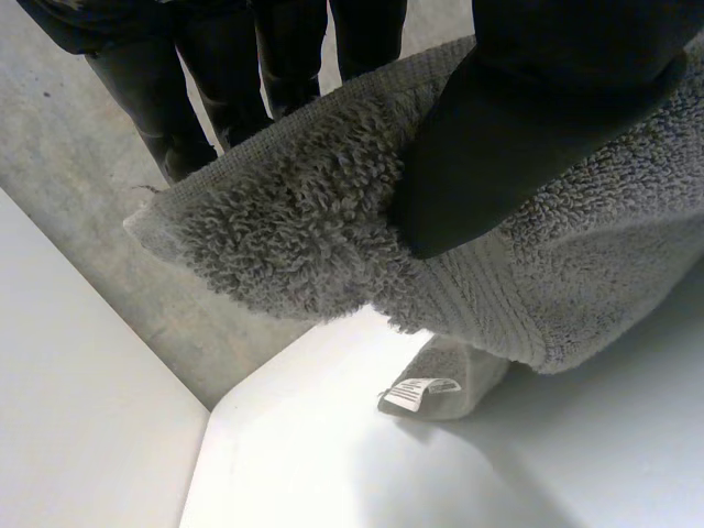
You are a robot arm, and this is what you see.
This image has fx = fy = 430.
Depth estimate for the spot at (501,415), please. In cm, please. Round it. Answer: 27 centimeters
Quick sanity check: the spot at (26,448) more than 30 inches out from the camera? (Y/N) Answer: N
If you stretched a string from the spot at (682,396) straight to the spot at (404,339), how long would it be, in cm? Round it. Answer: 25 centimeters
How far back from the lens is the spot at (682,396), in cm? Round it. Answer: 21 centimeters
